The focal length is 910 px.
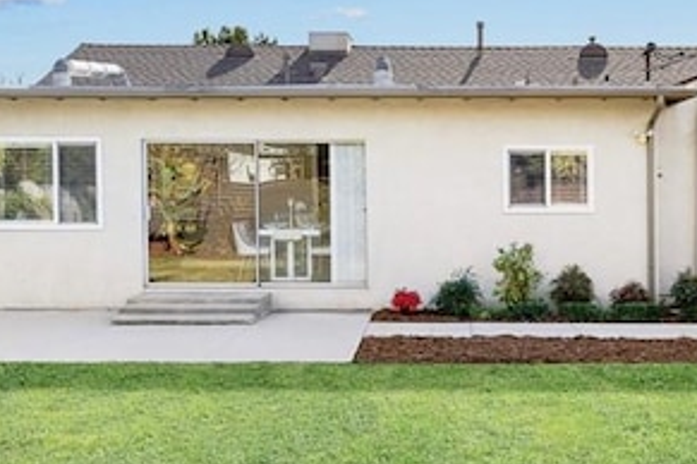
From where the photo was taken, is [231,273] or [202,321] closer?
[202,321]

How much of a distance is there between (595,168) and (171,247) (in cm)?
705

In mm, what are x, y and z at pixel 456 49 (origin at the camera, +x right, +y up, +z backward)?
(2489, 4167, -20632)

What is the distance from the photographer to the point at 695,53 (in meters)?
19.7

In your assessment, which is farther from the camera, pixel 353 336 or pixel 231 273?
pixel 231 273

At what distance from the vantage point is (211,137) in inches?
539

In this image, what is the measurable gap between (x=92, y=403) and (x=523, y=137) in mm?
7742

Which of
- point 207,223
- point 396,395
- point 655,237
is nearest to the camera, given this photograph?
point 396,395

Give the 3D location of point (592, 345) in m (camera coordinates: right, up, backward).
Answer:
(2.78, -1.30, -10.03)

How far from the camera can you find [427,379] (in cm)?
844

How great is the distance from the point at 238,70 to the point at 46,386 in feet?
41.8

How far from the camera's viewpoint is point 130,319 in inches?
500

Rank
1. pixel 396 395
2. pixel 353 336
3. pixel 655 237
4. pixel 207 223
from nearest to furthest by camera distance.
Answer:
1. pixel 396 395
2. pixel 353 336
3. pixel 655 237
4. pixel 207 223

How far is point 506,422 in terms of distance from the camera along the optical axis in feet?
22.1

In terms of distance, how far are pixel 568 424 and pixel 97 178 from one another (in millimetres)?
9232

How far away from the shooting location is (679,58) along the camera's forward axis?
1952 cm

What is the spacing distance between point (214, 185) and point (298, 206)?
5.89 feet

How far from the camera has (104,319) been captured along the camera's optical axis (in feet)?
42.8

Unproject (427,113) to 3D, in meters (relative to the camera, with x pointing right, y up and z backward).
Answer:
(1.19, 1.75, -13.40)

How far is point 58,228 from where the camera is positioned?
1392cm

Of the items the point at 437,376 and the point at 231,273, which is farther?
the point at 231,273

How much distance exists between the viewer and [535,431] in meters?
6.47

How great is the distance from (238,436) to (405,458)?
4.34 ft
